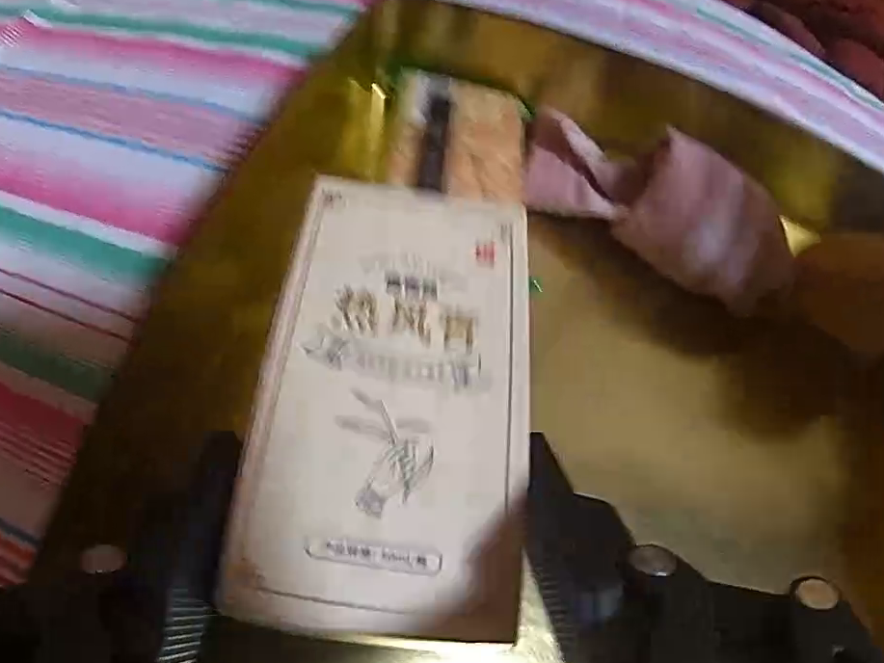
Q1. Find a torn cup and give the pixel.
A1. not in the image

